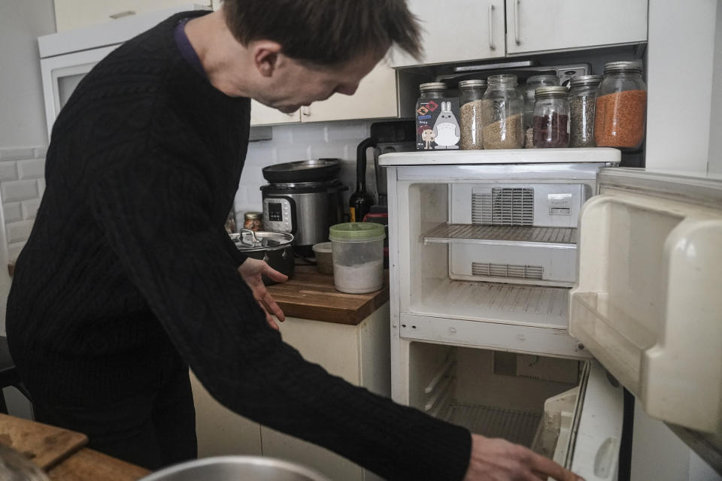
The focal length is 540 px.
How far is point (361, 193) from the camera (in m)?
2.014
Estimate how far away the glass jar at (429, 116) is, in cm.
157.1
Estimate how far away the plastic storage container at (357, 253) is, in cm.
169.1
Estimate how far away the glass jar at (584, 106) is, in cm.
146.9
